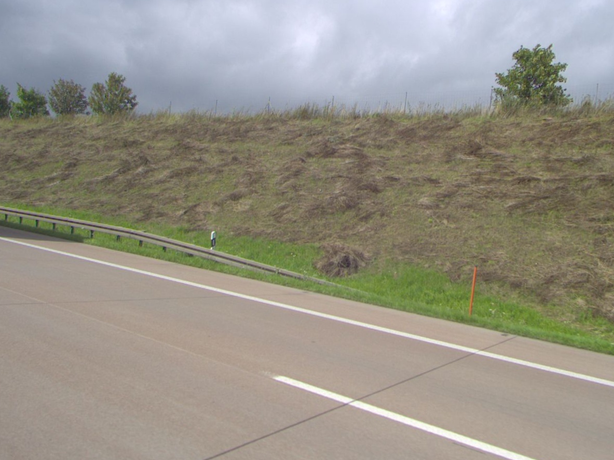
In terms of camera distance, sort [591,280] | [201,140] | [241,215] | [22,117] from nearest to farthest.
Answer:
[591,280]
[241,215]
[201,140]
[22,117]

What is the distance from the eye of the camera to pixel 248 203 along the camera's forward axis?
24152 mm

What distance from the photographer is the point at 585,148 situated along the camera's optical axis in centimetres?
2116

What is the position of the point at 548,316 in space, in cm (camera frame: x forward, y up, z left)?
(1317, -222, -641)

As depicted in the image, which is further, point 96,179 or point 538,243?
point 96,179

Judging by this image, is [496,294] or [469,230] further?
[469,230]

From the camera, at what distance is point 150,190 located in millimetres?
28992

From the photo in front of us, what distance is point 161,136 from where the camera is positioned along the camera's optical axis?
37.9 m

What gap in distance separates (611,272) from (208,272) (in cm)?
1161

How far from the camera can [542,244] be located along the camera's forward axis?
53.2ft

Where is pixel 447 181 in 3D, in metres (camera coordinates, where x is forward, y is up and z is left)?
(21.05, 1.93, -5.87)

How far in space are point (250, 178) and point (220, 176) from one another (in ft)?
7.98

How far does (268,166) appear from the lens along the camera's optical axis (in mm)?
28019

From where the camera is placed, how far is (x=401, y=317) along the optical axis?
10569 millimetres

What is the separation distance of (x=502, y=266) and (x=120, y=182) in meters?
23.3

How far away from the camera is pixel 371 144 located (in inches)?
1068

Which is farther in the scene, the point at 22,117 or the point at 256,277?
the point at 22,117

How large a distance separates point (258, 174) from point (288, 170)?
67.8 inches

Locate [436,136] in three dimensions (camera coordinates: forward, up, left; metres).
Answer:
(26.07, 4.64, -6.72)

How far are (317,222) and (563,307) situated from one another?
33.9ft

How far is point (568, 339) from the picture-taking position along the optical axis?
9.74 metres

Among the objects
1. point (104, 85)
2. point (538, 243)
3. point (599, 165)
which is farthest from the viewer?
point (104, 85)

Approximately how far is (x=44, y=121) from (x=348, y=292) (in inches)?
1930
